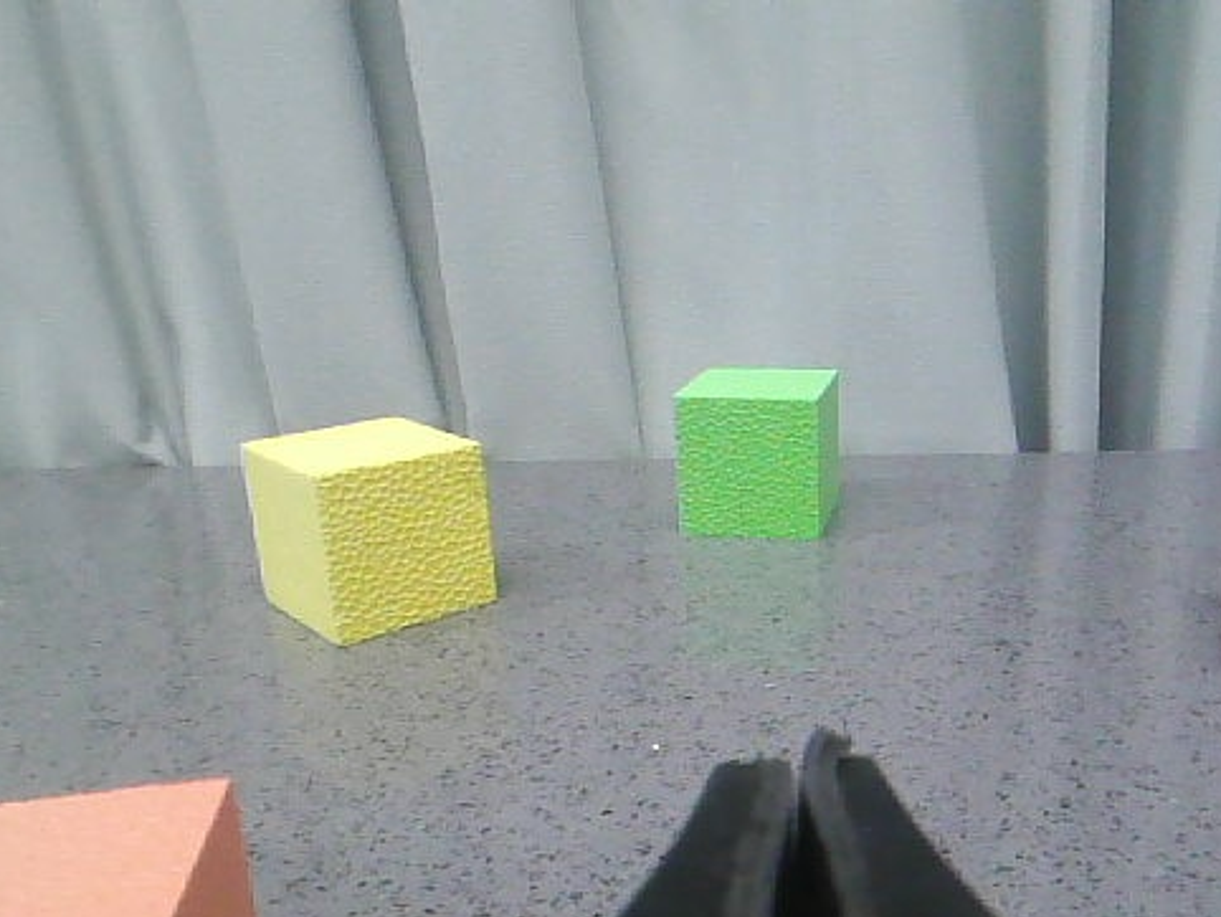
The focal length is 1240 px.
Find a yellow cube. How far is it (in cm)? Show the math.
Location: (371, 518)
Edge pixels: (260, 548), (487, 511)
Size in pixels = sqrt((487 - 260)^2 + (548 - 511)^2) = 230 px
Real size ≈ 8.1 cm
Distance = focal length * real size / size in pixels = 1240 * 8.1 / 230 = 43.7 cm
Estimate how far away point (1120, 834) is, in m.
0.301
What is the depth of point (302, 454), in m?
0.423
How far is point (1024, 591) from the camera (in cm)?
45.7
